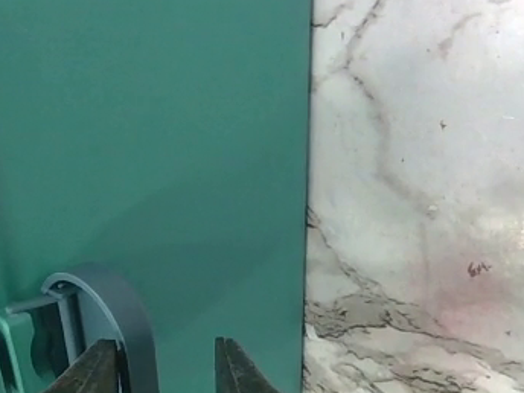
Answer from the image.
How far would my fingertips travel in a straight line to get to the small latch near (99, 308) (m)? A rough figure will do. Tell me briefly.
The straight-line distance between the gripper tips and the small latch near (99, 308) is 0.02 metres.

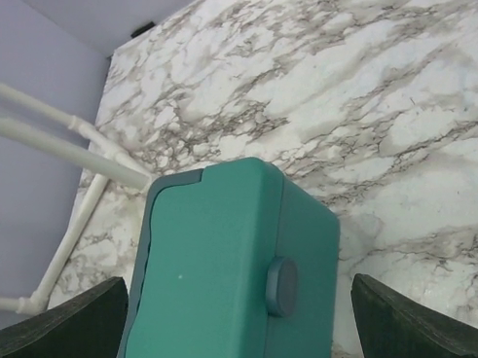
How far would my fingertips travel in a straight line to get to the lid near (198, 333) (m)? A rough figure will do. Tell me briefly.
The straight-line distance between the gripper tips and the lid near (198, 333) is 0.17 metres.

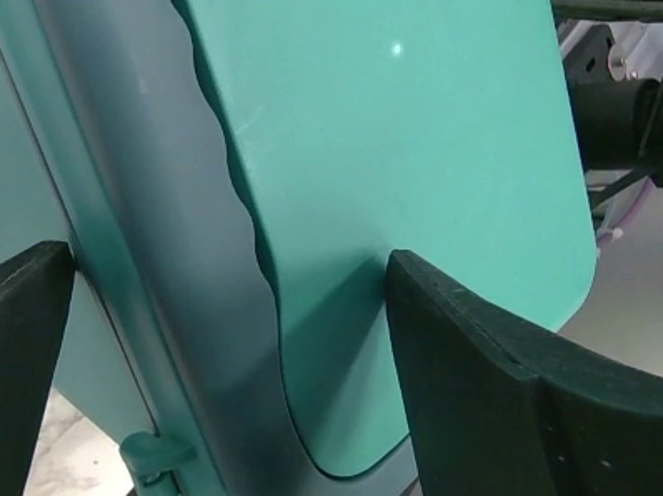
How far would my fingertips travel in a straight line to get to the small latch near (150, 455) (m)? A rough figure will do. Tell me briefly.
The straight-line distance between the gripper tips and the small latch near (150, 455) is 0.04 metres.

